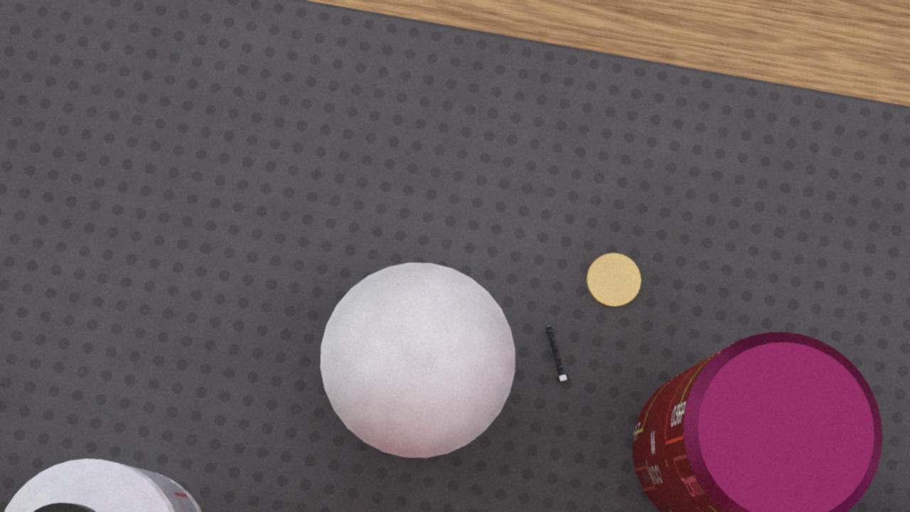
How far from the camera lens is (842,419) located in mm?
505

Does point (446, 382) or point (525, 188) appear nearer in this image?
point (446, 382)

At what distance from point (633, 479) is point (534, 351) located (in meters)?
0.07

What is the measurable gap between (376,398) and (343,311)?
37 mm

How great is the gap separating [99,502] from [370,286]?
5.08 inches

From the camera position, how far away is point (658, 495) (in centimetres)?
58.9

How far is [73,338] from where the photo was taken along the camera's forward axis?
2.045ft

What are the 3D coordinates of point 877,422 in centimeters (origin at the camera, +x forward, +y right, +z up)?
(50.8, 13.9, -5.5)

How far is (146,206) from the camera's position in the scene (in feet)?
2.08

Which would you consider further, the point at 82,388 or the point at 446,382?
the point at 82,388

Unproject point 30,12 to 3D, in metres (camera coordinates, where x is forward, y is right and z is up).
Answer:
(0.647, -0.177, 0.102)

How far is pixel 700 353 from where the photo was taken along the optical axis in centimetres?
63.1

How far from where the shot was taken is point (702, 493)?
0.51 m

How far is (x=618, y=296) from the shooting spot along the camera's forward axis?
0.63m

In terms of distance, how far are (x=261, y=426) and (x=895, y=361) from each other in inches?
10.21

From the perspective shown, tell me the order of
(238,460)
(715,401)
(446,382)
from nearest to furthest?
1. (715,401)
2. (446,382)
3. (238,460)

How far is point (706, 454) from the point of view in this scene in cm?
50.2

